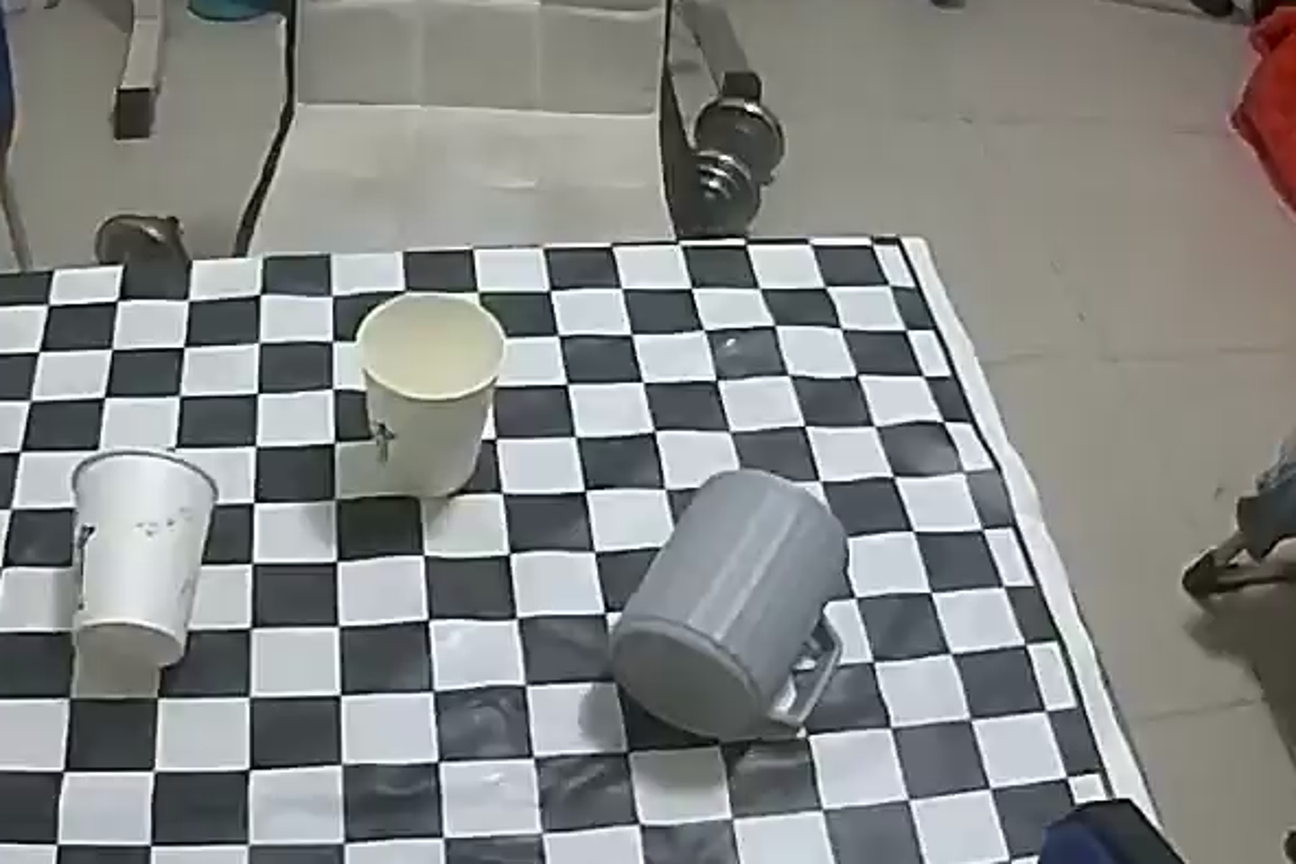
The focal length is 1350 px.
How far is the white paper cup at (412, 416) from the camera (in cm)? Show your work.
Actual span ≈ 10.1 cm
Edges: (396, 486), (441, 296)
Apparent span = √((441 − 396)² + (486 − 296)²) = 195 px
Depth = focal length × actual span ÷ apparent span = 1350 × 10.1 ÷ 195 = 69.9 cm
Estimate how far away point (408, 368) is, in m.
0.667
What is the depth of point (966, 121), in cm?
226.9
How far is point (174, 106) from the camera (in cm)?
217.0
